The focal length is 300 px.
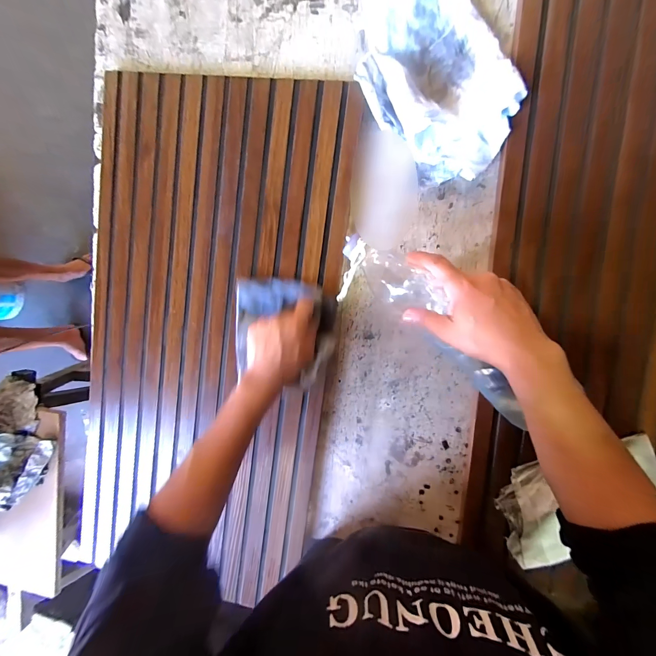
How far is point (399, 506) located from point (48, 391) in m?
1.010

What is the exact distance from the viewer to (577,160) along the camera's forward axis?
0.354 m

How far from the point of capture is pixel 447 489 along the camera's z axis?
42.7 cm

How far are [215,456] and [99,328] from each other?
1.015 feet

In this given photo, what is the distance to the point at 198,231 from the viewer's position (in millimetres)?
429

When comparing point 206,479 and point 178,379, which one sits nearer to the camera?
point 206,479

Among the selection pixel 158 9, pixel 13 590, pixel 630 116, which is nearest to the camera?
pixel 630 116

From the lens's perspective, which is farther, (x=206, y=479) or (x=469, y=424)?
(x=469, y=424)

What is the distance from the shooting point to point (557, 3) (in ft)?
1.112

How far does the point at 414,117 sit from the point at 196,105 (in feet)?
0.972

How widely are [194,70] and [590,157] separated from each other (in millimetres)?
530

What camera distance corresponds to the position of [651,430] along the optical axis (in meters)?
0.367

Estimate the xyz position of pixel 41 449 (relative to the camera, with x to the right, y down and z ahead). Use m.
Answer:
(-0.738, 0.312, 0.770)

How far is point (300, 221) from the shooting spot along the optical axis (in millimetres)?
405

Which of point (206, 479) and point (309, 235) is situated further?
point (309, 235)

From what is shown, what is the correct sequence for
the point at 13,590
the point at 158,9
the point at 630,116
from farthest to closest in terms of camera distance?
the point at 13,590 > the point at 158,9 > the point at 630,116

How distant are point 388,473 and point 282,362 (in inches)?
9.46

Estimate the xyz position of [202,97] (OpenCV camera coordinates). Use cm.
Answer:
(-17.3, -31.6, 41.1)

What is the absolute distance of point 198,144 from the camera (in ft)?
1.373

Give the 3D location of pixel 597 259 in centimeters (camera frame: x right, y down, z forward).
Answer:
(32.4, -8.3, 35.9)

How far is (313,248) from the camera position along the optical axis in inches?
16.00

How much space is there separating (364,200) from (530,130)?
0.686 feet

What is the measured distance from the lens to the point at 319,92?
38.8 cm
